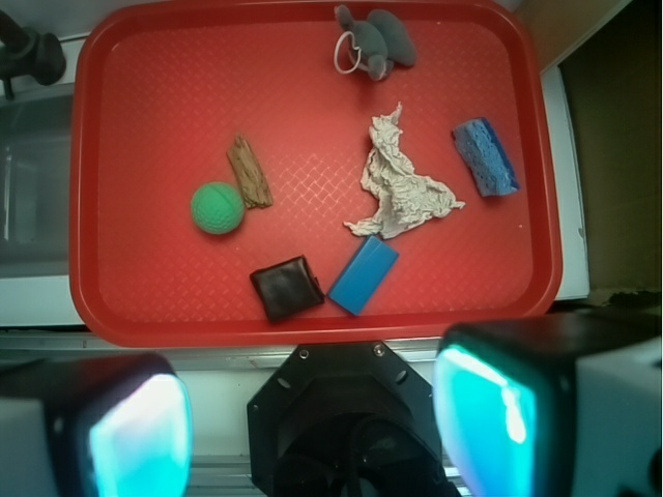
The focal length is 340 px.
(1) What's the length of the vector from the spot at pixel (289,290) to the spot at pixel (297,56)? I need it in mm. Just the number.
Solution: 206
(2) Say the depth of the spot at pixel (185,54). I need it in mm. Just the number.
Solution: 296
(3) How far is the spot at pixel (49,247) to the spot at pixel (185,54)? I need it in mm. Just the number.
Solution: 211
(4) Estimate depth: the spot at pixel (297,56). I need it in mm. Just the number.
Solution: 297
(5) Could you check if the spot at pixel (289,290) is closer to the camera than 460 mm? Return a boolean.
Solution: True
